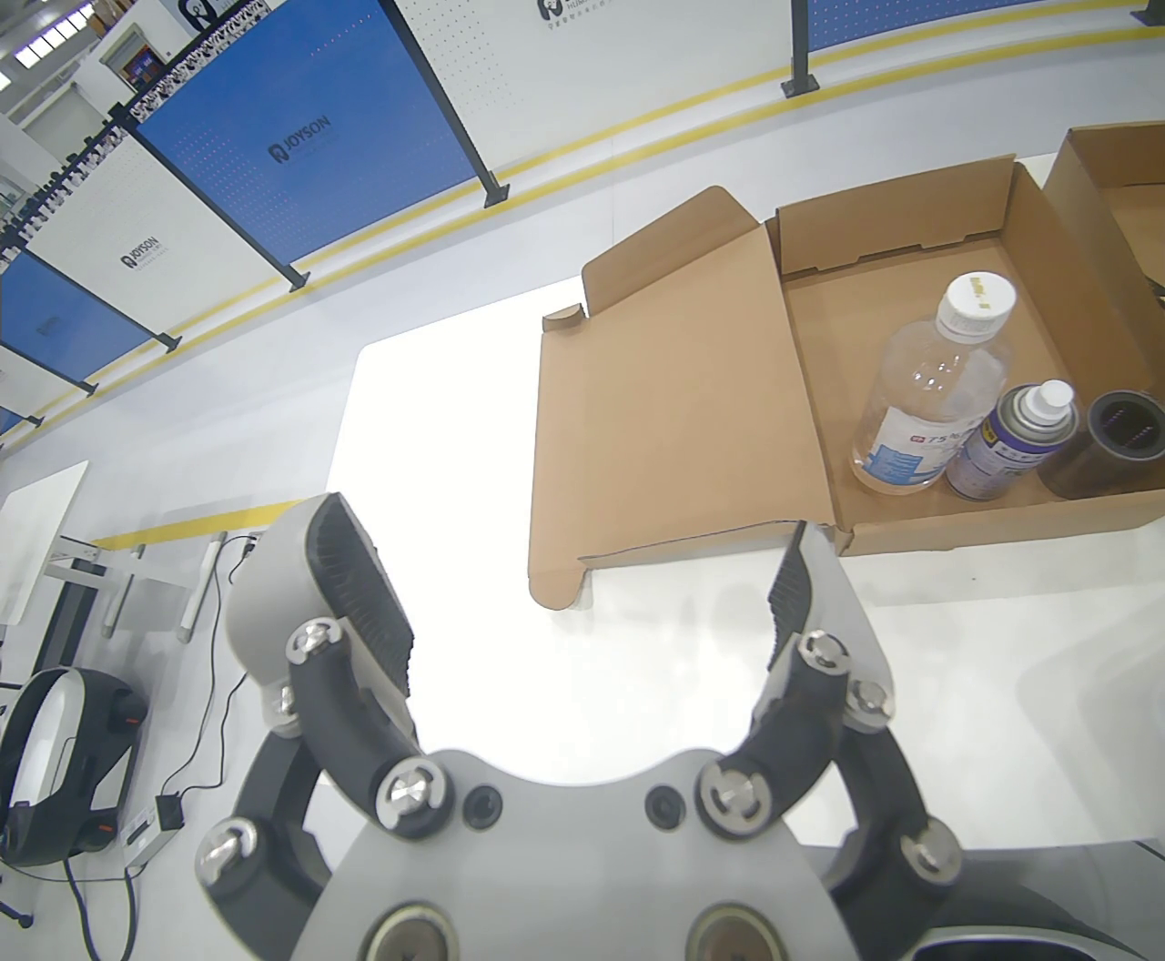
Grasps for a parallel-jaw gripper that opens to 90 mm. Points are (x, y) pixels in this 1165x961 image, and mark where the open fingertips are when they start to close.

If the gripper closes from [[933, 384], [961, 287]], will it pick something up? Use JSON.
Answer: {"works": true}

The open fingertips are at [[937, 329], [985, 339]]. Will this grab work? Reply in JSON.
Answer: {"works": false, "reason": "too_narrow"}

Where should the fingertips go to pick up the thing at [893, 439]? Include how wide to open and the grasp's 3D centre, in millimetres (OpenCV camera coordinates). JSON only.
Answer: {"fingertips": [[877, 350], [1047, 349]], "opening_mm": 78, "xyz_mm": [200, -78, 214]}

